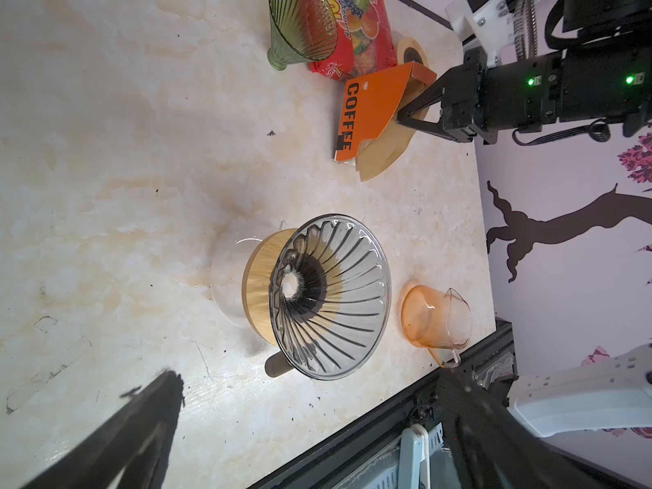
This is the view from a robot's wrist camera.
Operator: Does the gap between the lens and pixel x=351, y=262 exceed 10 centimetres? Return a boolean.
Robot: true
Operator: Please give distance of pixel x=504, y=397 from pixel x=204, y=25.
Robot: 66 centimetres
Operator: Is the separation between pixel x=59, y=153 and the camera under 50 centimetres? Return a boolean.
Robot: true
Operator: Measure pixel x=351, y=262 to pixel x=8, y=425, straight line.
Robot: 31 centimetres
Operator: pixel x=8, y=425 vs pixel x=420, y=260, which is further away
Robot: pixel x=420, y=260
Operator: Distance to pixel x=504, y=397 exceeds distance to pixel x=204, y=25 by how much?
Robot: 14 centimetres
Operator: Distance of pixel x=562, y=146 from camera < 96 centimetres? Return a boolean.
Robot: true
